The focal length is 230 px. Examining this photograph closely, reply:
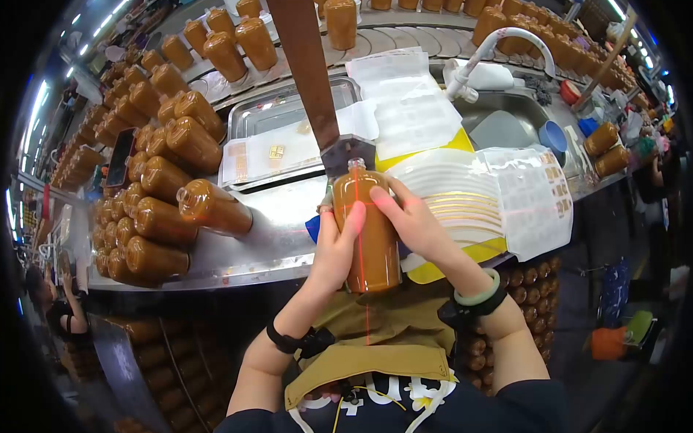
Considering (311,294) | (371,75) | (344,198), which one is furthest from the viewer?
(371,75)

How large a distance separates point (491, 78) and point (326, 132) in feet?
1.689

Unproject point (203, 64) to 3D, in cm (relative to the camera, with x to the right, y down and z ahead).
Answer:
(-54.7, -56.5, 57.4)

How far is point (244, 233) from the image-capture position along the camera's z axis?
45.9cm

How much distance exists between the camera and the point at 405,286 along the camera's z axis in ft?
1.626

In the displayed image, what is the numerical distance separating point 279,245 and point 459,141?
1.516 feet

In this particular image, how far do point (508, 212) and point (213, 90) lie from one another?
882mm

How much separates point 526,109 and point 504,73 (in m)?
0.402

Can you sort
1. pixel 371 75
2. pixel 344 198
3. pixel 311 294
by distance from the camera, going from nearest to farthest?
pixel 311 294
pixel 344 198
pixel 371 75

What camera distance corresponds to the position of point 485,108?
73.7 cm

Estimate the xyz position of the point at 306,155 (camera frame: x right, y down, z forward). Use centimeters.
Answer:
(-9.0, -13.4, 48.7)

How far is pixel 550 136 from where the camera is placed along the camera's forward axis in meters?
0.436

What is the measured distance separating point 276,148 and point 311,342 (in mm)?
410

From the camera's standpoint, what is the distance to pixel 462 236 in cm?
40.8

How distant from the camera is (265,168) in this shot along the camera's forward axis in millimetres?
480

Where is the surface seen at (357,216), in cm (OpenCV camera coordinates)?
(1.3, 0.0, 28.0)

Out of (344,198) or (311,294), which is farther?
(344,198)

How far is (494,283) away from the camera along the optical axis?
259 mm

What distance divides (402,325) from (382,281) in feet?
0.534

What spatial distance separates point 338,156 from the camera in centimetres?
40.5

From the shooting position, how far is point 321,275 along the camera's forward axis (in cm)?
27.9
